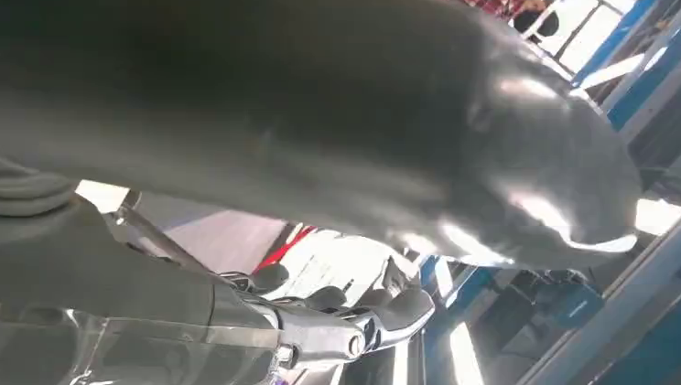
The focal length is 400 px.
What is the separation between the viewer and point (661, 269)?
1757mm

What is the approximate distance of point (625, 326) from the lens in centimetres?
183.8

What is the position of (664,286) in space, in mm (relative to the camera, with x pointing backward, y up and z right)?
(-1764, -426, 1465)

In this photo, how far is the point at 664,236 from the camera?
5.808 ft

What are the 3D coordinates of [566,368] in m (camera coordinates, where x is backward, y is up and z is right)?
(-1.959, -0.889, 1.134)

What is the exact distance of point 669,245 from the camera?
5.685ft

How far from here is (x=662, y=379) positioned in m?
1.590

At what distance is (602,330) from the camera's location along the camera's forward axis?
6.153ft

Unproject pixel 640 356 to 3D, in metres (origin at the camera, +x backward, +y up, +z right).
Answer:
(-1.612, -0.679, 1.241)

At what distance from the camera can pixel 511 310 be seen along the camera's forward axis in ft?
9.868

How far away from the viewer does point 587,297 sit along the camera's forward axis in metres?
1.795

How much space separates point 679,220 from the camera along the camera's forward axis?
1.741 meters
